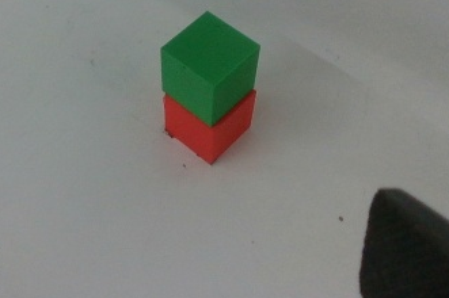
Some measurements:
lateral correction for the green cube seen at [208, 54] = 0.04 m to the right
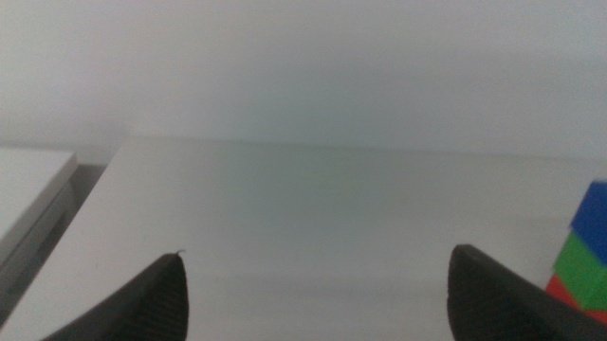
lateral correction for the green cube seen at [580, 270] = 0.22 m to the right
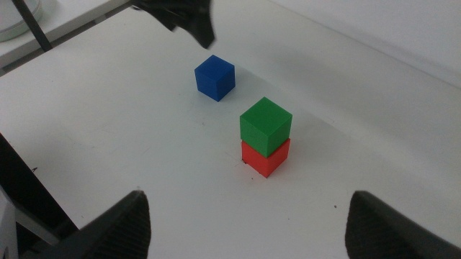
lateral correction for the green cube seen at [266, 119] = 0.04 m to the right
